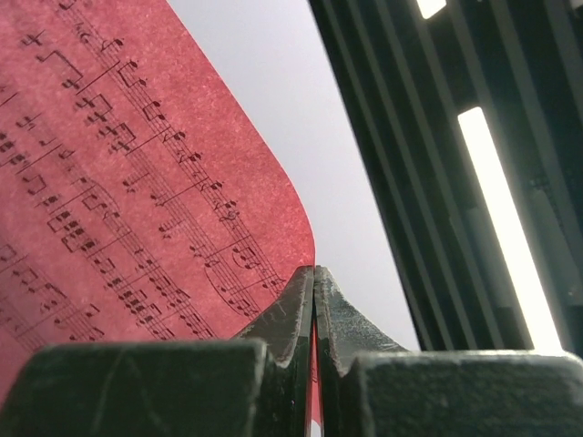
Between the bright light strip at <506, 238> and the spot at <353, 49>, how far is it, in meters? 1.090 m
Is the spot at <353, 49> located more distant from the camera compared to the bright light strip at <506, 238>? yes
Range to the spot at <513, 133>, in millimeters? 1325 mm
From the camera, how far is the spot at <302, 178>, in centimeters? 71.8 cm
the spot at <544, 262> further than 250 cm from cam no
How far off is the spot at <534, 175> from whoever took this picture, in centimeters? 131.7 cm
